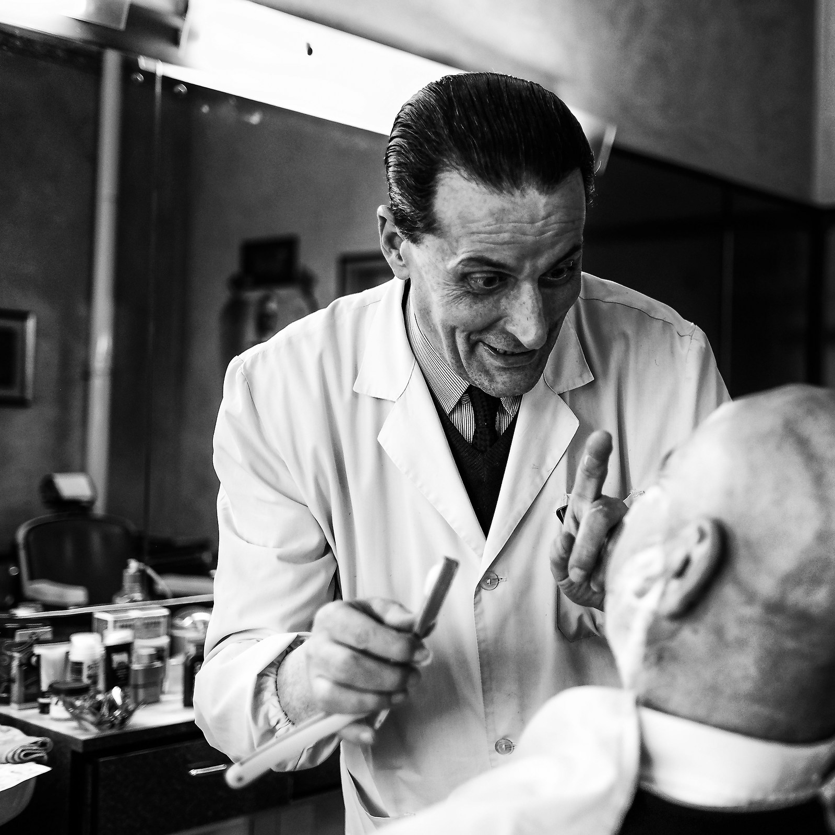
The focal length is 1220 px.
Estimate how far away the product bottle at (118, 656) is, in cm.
208.0
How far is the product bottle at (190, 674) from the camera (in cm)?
207.0
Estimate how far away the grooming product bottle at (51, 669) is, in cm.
205.0
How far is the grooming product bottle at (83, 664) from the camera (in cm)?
205.0
